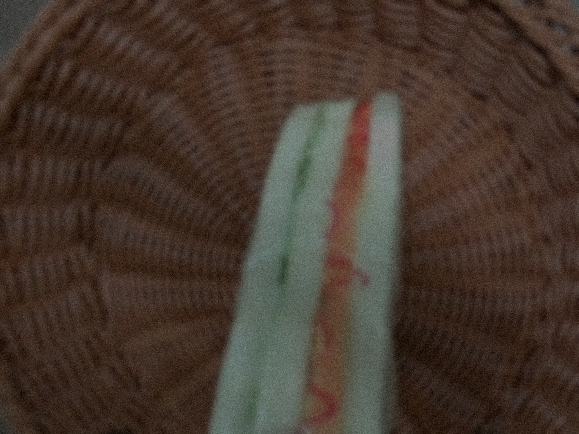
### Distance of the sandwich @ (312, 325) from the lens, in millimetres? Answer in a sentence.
I'd say 169 millimeters.

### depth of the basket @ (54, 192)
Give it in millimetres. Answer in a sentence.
The basket @ (54, 192) sits about 275 millimeters away.

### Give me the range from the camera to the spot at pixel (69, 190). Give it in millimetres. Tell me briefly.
Roughly 279 millimeters from the viewpoint.

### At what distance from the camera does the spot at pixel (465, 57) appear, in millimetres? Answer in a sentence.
It's 230 millimeters away.

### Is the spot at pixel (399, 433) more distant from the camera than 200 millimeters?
Yes.

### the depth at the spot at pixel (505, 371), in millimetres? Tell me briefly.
252 millimeters from the camera.

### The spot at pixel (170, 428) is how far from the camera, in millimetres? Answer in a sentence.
I'd estimate 291 millimeters.

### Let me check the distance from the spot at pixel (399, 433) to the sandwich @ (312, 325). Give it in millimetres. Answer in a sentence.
I get 130 millimeters.

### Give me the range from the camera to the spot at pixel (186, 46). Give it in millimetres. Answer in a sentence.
I'd estimate 263 millimeters.

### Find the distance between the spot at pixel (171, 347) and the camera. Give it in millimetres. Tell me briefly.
About 288 millimeters.

